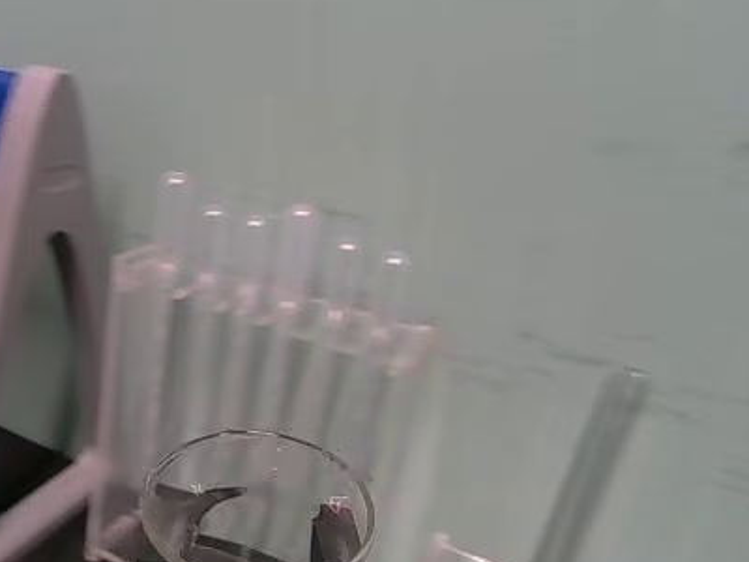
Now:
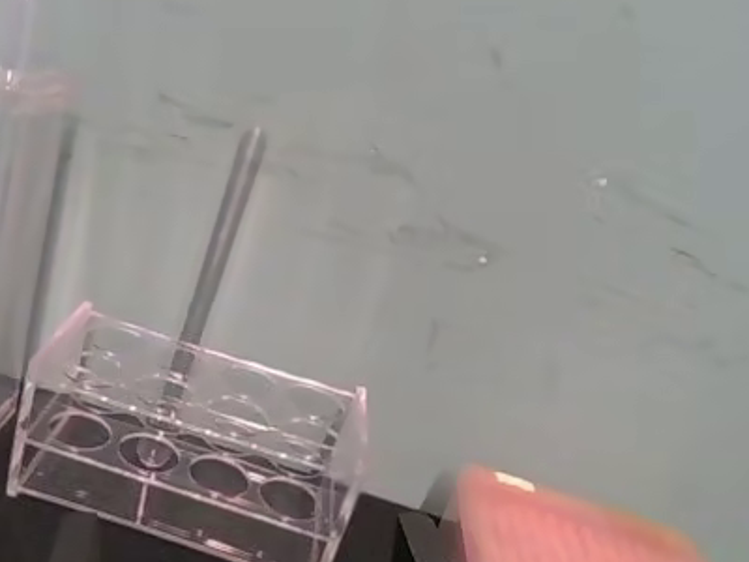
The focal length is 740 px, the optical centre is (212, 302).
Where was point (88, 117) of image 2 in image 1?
[442, 350]
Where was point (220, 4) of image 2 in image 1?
[591, 247]
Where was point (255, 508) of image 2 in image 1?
out of view
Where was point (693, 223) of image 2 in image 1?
out of view
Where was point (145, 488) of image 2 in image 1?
out of view
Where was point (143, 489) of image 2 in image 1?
out of view
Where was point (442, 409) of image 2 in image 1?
out of view
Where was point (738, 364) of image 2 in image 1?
out of view
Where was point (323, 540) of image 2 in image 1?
out of view
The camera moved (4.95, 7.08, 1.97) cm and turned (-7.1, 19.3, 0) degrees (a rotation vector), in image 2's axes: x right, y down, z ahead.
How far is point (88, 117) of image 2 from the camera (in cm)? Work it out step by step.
Same point in image 1: (442, 350)
Lens distortion: small
Without the rotation = (442, 350) rotated by (7.1, -19.3, 0) degrees = (185, 257)
Parallax in y = 257 - 117 = 140 px
Pixels from centre = 257 - 302 = -45 px
Depth = (focal length * move down - pixels from centre * move ahead) / parallax = (740 * 7.08 - (-45) * 1.97) / 140 = (5239.2 - (-88.65)) / 140 = 5327.85 / 140 = 38.1 cm
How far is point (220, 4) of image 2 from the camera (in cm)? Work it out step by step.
Same point in image 1: (591, 247)
Lens distortion: small
Without the rotation = (591, 247) rotated by (7.1, -19.3, 0) degrees = (317, 163)
Parallax in y = 163 - 4 = 159 px
Pixels from centre = 163 - 302 = -139 px
Depth = (focal length * move down - pixels from centre * move ahead) / parallax = (740 * 7.08 - (-139) * 1.97) / 159 = (5239.2 - (-273.83)) / 159 = 5513.03 / 159 = 34.7 cm
